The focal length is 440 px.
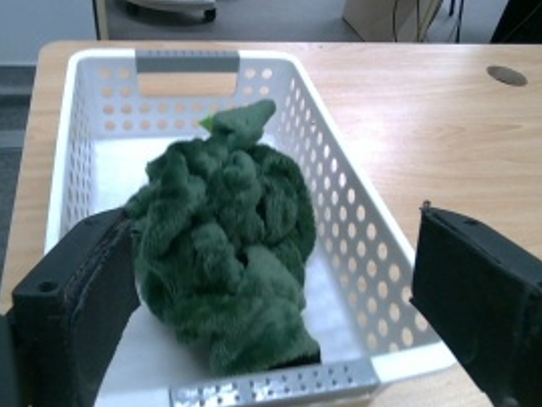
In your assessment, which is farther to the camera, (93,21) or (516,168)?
(93,21)

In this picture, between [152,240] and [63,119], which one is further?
[63,119]

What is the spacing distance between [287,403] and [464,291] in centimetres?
10.2

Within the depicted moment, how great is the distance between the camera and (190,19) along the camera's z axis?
6.078ft

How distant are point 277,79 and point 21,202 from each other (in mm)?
216

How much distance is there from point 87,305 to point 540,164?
472 millimetres

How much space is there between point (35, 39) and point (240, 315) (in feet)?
4.74

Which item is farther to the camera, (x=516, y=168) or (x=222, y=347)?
(x=516, y=168)

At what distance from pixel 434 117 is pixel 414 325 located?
1.017ft

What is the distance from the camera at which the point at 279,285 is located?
0.22 meters

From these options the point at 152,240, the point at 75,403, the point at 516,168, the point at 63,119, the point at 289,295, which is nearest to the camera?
the point at 75,403

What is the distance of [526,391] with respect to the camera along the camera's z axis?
0.247 ft

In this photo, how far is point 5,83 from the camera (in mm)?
1356

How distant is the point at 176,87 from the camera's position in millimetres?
392

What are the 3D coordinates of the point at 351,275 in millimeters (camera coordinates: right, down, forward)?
(48, 43, 269)

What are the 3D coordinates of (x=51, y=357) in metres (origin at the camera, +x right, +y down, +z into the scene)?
(-0.035, 0.024, 0.065)

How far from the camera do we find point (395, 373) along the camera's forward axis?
175 mm

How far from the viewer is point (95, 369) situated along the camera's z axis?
0.07 metres

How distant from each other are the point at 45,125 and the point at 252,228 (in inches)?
9.22

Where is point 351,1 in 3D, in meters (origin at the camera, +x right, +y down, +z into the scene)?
(0.361, -0.922, 2.045)

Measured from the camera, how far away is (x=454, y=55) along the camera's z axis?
0.59 metres

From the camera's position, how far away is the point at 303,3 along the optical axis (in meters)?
2.16

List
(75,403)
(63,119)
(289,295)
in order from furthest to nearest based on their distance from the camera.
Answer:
(63,119) > (289,295) > (75,403)
